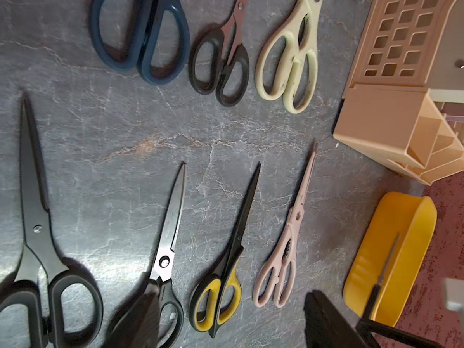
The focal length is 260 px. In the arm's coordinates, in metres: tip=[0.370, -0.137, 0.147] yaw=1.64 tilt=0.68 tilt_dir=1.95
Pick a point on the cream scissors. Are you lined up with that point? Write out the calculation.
Cream scissors: pixel (300, 49)
Where the gripper would land, going straight down: (122, 187)
Gap right in the picture ≈ 0.183 m
Gap up in the picture ≈ 0.102 m
Picture right, in the arm's axes = (cos(yaw), sin(yaw)) = (cos(1.64), sin(1.64)) = (-0.069, 0.998)
Picture up, in the arm's axes = (-sin(yaw), cos(yaw)) = (-0.998, -0.069)
Move = gap right · picture right + gap up · picture up = 0.183 · (-0.069, 0.998) + 0.102 · (-0.998, -0.069) = (-0.114, 0.176) m
Goal = tip + move = (0.370, -0.137) + (-0.114, 0.176) = (0.256, 0.039) m
Length of the move = √((-0.114)² + 0.176²) = 0.210 m
Lined up (within 0.02 m)? 0.210 ≥ 0.02, so no
